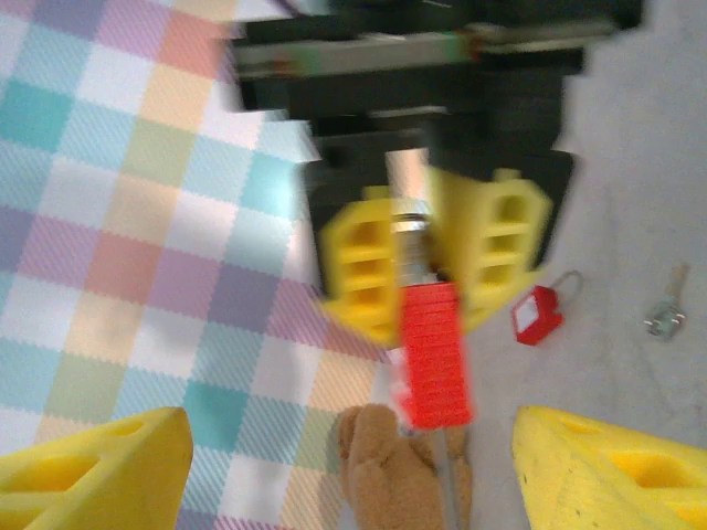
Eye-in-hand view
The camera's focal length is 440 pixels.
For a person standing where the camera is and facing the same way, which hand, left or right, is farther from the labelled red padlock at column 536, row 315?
left
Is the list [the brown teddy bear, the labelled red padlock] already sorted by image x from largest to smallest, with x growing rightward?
no
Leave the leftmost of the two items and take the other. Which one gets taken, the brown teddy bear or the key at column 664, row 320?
the key
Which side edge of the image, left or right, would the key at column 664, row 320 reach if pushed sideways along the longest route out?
left
